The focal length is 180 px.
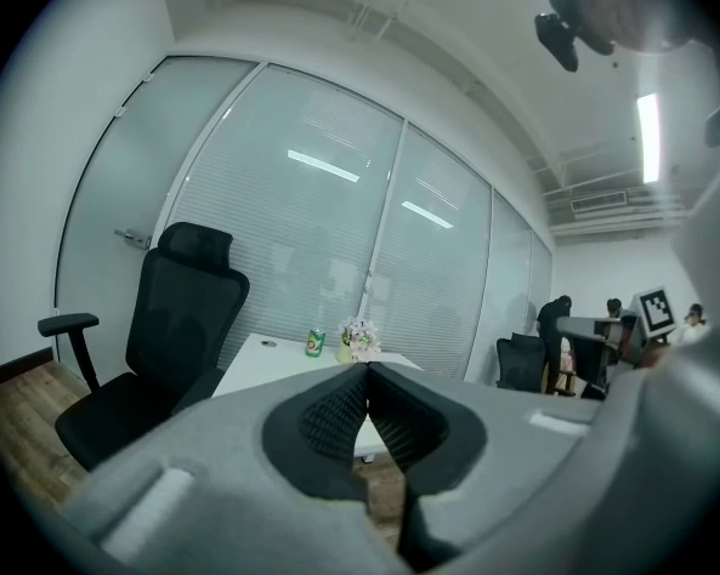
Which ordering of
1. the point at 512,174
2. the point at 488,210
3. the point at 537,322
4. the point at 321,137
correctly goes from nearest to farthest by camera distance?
the point at 321,137 < the point at 488,210 < the point at 512,174 < the point at 537,322

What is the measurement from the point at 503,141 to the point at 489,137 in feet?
1.39

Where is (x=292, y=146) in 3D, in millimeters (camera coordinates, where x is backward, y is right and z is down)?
(-808, -381, -763)

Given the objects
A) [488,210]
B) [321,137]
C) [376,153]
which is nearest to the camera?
[321,137]

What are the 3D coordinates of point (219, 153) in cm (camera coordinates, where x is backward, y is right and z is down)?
(-67.4, -73.8, -67.4)

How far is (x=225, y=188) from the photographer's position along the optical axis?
716 millimetres

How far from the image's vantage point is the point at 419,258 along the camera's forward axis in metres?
1.14

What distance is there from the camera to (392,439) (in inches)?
3.25

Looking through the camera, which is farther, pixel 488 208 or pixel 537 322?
pixel 537 322

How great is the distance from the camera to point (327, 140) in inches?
34.27

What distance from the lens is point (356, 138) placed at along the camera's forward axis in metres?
0.93

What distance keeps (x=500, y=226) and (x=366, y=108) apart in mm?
1663

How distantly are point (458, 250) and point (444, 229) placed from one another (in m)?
0.20

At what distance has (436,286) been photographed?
3.964 ft

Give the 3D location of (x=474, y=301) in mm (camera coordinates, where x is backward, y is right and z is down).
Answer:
(-1381, 956, 128)

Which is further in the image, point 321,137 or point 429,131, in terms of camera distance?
point 429,131

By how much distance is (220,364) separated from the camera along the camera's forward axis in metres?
0.76

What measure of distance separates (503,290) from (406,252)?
129.7cm

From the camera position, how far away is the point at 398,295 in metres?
1.10

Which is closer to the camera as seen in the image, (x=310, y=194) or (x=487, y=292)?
(x=310, y=194)

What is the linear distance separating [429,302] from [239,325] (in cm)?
112.1

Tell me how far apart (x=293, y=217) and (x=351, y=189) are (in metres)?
0.36

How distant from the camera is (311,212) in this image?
88.2cm
